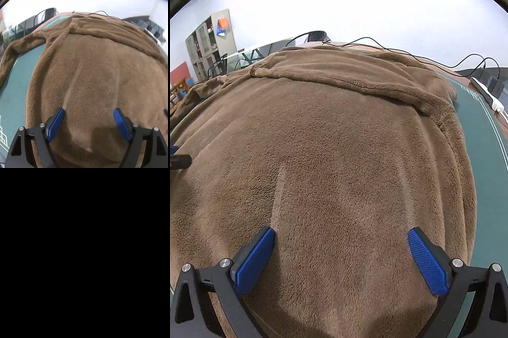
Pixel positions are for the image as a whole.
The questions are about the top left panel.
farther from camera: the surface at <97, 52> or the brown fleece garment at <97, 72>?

the surface at <97, 52>

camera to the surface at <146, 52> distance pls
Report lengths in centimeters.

approximately 22 centimeters

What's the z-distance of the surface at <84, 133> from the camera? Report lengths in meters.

approximately 0.10 meters

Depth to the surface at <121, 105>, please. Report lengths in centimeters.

approximately 13 centimeters

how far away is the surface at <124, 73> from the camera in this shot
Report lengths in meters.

approximately 0.16 meters

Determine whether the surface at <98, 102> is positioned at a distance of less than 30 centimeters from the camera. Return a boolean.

true

